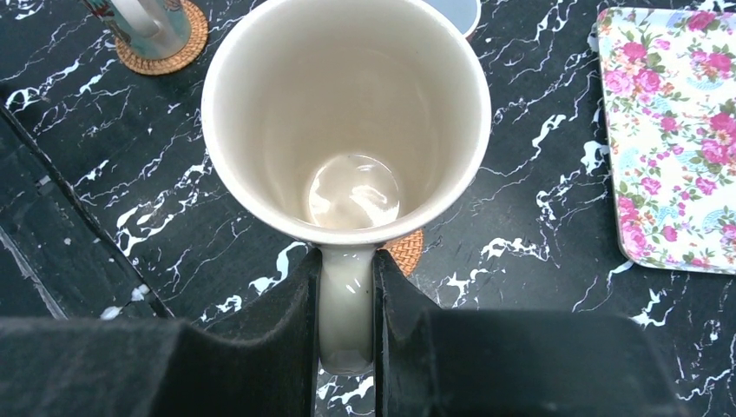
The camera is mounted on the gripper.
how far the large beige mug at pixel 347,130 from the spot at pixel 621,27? 17.1 inches
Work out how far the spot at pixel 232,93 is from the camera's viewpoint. 4.9 inches
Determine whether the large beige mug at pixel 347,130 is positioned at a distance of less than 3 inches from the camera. no
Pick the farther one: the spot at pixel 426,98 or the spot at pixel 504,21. the spot at pixel 504,21
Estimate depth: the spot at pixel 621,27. 16.9 inches
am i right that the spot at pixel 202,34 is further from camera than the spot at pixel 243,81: yes
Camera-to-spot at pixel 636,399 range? 1.1 inches
